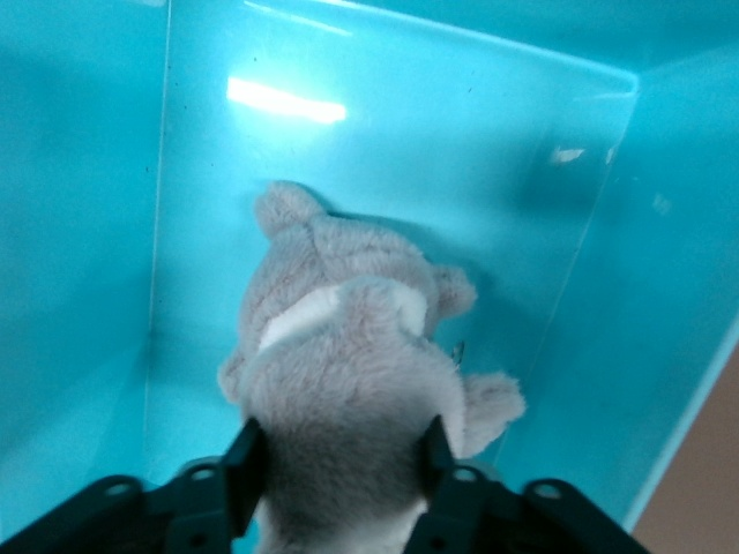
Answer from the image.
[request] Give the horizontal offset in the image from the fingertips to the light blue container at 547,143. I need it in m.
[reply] right 0.095 m
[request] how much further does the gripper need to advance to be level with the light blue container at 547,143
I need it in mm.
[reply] 62 mm
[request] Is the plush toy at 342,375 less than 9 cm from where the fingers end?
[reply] yep
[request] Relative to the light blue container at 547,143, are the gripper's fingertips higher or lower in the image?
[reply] lower
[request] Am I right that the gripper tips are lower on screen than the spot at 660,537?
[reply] nope
